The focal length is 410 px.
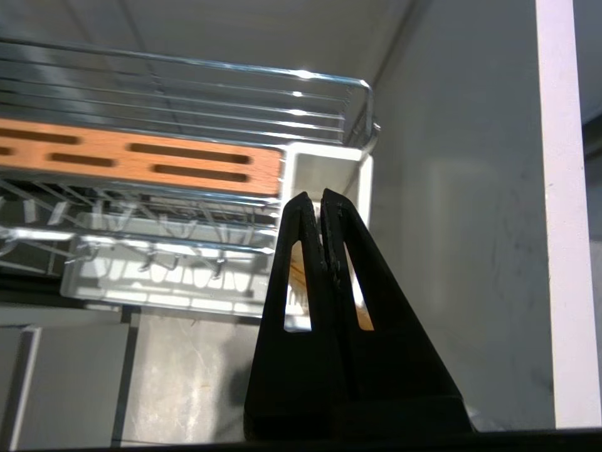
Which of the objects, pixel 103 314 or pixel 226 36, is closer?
pixel 226 36

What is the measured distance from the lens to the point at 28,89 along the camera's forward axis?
1.488 ft

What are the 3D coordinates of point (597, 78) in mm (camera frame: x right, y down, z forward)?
(387, -193, 542)

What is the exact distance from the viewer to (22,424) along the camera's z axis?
17.09 inches

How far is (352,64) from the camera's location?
1.742 ft

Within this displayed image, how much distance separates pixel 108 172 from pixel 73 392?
1.236 ft

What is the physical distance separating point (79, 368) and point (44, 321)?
0.12 meters

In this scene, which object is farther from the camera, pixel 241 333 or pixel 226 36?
pixel 241 333

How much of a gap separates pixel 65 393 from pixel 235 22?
531 mm

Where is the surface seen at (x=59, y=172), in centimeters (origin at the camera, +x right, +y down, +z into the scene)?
(-22.2, -4.9, 35.9)

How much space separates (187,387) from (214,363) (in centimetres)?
7.3

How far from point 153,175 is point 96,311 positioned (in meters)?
0.41

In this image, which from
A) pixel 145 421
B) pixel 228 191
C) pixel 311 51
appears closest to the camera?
pixel 228 191

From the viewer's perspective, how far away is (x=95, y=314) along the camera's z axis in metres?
0.65

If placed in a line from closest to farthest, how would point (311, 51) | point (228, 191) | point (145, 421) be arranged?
point (228, 191)
point (311, 51)
point (145, 421)

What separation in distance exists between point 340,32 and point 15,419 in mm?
573

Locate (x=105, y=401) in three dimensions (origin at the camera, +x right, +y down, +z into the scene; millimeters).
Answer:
(-340, 303, 674)

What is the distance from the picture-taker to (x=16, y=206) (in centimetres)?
43.8

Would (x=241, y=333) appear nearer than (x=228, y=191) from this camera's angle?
No

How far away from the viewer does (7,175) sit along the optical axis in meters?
0.37

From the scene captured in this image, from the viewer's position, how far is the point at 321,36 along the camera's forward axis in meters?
0.48

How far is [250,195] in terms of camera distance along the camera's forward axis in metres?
0.36

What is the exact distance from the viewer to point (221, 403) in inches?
32.71
